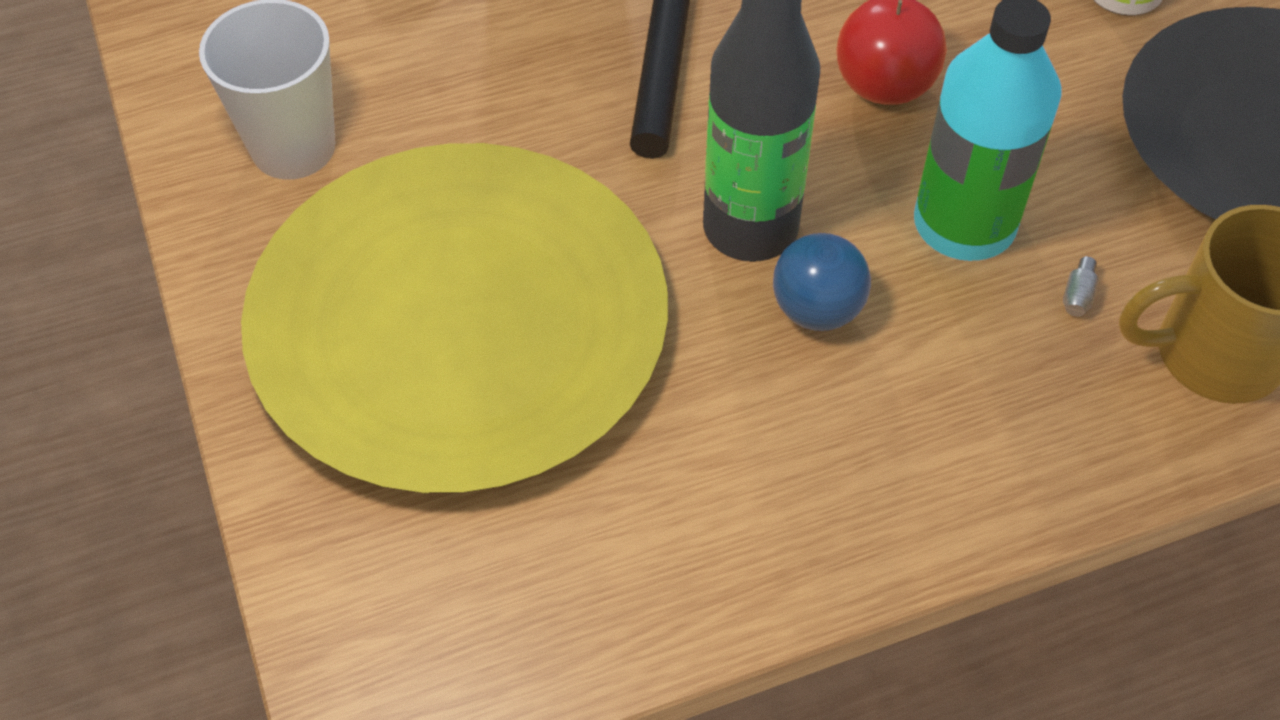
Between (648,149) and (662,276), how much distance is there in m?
0.109

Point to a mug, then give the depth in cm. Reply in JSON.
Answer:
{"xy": [1214, 319], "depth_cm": 84.7}

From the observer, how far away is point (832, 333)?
0.921m

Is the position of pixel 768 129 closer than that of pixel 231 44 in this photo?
Yes

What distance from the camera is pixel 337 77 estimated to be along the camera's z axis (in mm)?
1033

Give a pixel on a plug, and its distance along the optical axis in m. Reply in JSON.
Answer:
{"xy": [1081, 287], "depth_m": 0.917}

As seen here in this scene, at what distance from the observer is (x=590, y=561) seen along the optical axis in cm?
84.0

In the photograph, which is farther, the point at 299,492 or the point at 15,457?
the point at 15,457

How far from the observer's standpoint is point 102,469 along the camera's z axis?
1.665m

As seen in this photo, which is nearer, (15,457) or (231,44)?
(231,44)

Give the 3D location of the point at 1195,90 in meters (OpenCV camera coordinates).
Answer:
(0.363, -0.176, 1.019)

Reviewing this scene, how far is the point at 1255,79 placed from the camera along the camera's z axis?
1.025m

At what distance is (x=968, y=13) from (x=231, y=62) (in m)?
0.490

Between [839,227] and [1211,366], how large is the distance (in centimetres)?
23.3

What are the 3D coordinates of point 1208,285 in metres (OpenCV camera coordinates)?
(0.306, -0.040, 0.839)

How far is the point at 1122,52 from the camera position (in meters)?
1.044

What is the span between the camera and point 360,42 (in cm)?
105.1

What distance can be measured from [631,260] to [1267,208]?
1.177 ft

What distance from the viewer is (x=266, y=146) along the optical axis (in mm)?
953
